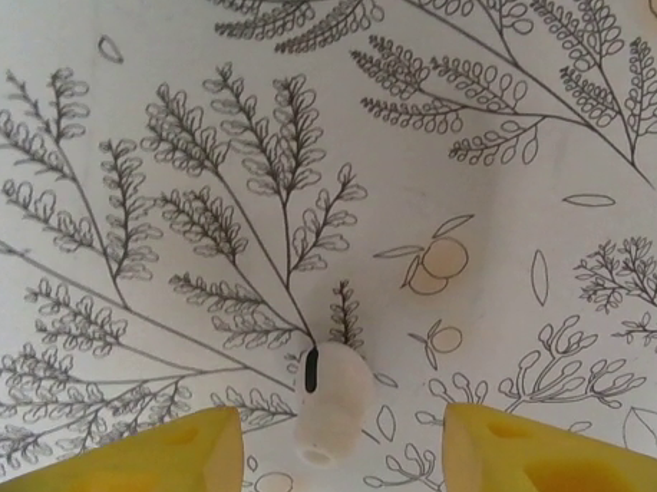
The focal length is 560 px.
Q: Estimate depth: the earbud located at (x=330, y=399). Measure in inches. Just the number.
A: 4.5
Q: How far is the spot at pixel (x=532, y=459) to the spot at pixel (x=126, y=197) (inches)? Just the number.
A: 2.9
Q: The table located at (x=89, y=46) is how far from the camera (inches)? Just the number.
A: 3.2
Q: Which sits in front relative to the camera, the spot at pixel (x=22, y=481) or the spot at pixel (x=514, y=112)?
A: spot at pixel (x=22, y=481)
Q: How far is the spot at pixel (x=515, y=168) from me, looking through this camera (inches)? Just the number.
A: 4.0
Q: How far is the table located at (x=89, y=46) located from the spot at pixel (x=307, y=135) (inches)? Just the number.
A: 1.4
